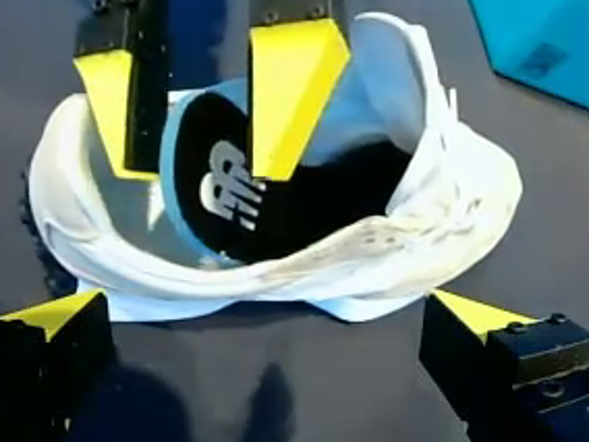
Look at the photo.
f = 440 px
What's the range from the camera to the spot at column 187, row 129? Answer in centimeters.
11.3

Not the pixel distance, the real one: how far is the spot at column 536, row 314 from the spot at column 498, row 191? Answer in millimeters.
132

